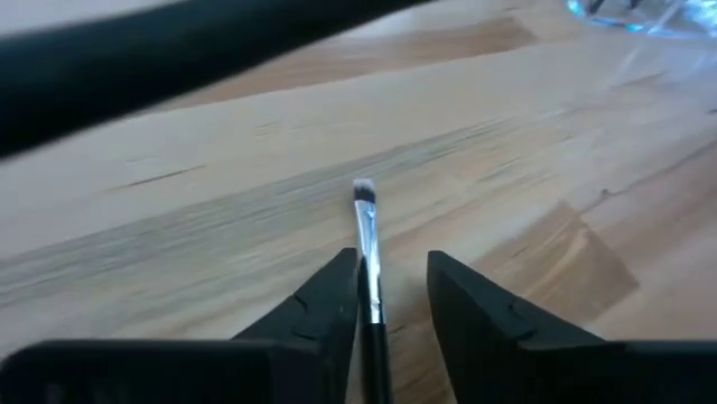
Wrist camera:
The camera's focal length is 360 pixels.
How much higher or lower than the tool line is the handle at 375,365, as seen by the wrist camera?
Answer: down 1.2 cm
Relative to my fingertips, how far to the side is the handle at 375,365?
Answer: left 0.6 cm
